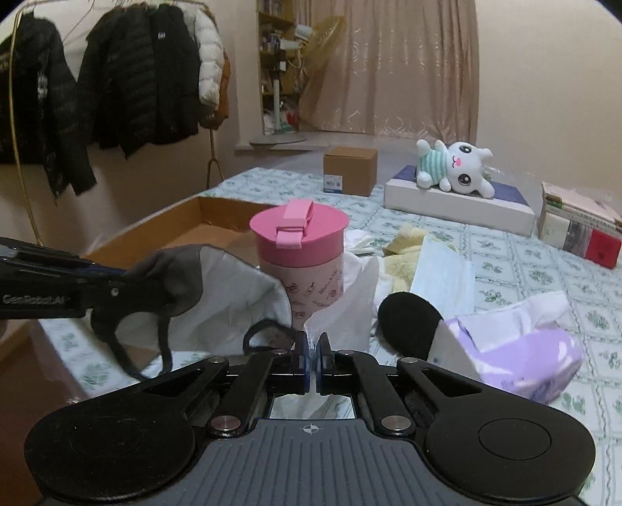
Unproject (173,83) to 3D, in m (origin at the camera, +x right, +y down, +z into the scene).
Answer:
(-0.536, -0.727, 0.877)

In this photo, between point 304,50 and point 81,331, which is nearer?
point 81,331

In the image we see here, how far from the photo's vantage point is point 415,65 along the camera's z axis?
166.0 cm

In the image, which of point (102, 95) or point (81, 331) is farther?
point (102, 95)

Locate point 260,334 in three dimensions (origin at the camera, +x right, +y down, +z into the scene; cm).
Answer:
(-4.0, 5.3, 23.0)

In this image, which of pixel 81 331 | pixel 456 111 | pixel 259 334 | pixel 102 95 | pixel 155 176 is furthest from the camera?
pixel 456 111

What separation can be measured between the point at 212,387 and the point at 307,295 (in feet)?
0.634

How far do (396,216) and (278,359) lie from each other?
1.853 feet

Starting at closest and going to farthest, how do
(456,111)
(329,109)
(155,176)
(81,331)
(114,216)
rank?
(81,331), (114,216), (155,176), (456,111), (329,109)

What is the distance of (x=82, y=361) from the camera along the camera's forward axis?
0.269 m

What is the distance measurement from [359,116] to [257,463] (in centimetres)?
241.1

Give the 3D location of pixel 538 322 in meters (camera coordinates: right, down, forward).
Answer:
(0.208, 0.049, 0.200)

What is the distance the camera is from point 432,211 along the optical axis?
0.597 metres

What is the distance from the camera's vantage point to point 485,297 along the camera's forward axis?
35.8cm

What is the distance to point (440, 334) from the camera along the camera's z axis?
0.787 ft

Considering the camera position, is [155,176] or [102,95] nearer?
[102,95]

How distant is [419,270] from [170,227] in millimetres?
447

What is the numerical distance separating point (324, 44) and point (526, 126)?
4.135ft

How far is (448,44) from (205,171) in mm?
1956

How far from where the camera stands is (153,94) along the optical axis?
2.737 ft

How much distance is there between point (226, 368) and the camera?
8.5 centimetres

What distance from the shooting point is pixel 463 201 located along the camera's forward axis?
1.817 ft

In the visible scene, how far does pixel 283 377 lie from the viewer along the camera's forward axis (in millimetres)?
88
